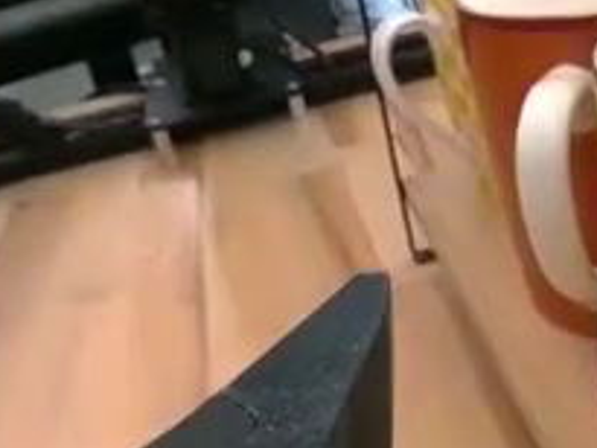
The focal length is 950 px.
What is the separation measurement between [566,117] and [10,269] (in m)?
0.442

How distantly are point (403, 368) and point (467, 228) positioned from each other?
6.7 cm

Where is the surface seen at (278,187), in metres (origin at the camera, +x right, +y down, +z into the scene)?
(-0.011, -0.025, 0.626)

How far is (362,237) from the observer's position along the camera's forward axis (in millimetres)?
537

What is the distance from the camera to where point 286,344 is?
8.7cm

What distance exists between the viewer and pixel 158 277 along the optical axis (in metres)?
0.555

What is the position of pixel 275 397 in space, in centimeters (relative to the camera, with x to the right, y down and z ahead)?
(-0.2, 1.3, 7.6)

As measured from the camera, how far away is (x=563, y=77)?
26.3 centimetres

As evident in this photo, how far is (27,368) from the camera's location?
0.497 m

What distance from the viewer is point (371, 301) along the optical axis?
0.322 feet

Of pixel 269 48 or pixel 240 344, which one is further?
pixel 269 48

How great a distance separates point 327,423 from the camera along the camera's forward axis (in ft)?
0.232

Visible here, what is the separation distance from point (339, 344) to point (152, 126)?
2.186 feet

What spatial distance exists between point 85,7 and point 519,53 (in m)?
0.831

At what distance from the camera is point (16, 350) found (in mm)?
519

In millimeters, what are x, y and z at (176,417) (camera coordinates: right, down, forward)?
(-51, 83, 428)

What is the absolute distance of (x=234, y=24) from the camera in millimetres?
747

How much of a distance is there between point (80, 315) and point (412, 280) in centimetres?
18.4

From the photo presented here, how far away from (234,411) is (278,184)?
55.9 centimetres
